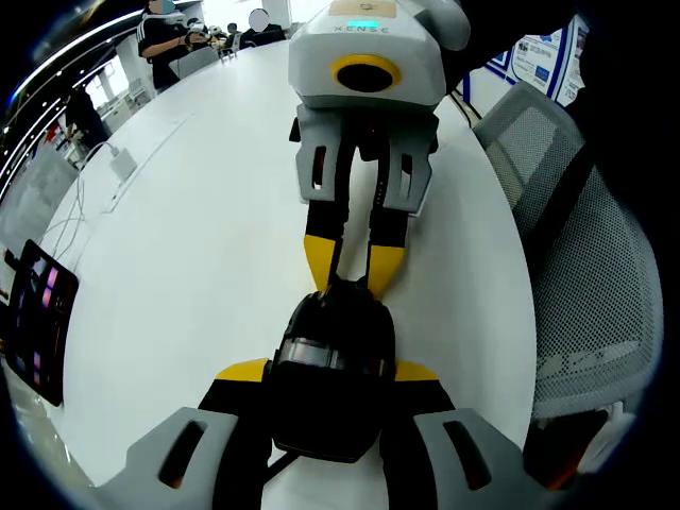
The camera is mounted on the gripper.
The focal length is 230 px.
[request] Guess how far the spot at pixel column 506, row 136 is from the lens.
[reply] 24.3 cm.
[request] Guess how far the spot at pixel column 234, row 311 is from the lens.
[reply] 16.4 cm.
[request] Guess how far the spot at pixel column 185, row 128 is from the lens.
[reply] 33.0 cm.
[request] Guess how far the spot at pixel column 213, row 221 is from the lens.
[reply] 20.6 cm.
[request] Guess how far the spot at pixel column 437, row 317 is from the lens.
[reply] 16.3 cm.
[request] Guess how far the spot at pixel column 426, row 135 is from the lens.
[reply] 11.1 cm.
